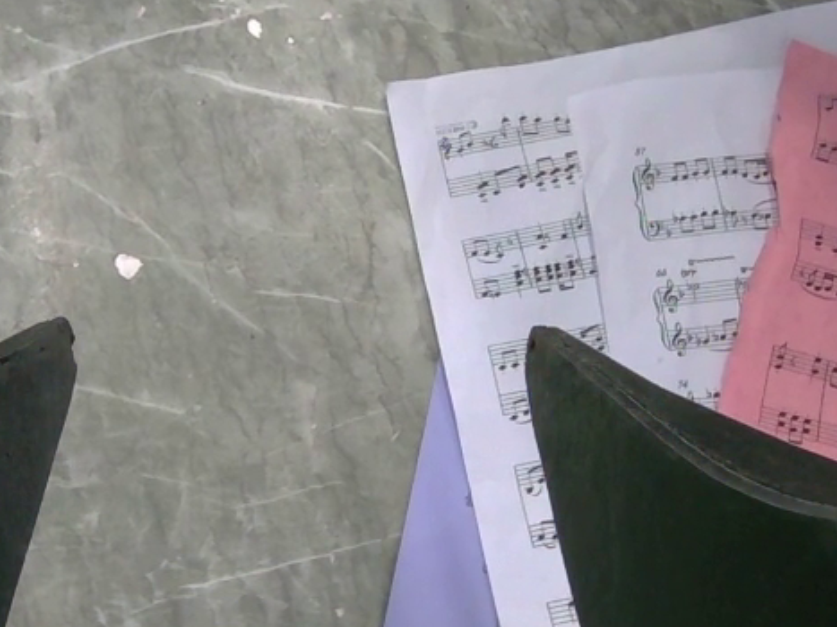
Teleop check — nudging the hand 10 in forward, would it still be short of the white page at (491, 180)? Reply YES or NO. NO.
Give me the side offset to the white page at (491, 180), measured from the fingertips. Right: 6.9 cm.
